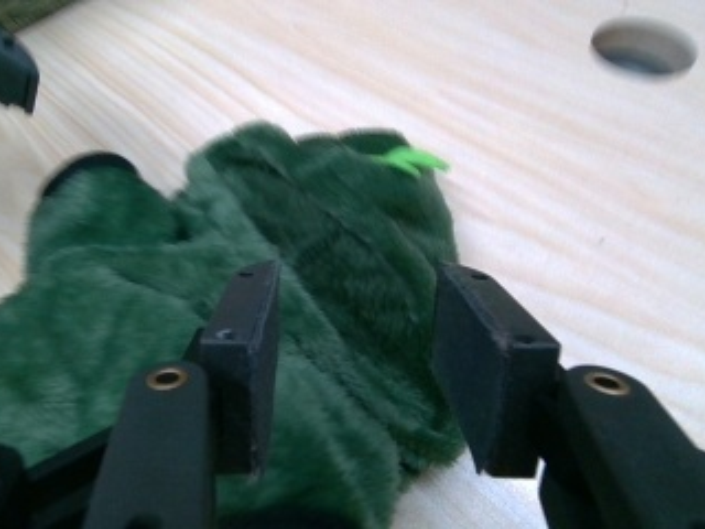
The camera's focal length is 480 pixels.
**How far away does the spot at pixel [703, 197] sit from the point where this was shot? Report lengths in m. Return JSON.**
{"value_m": 0.208}

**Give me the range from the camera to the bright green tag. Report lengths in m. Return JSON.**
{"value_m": 0.170}

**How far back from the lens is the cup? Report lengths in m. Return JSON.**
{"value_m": null}

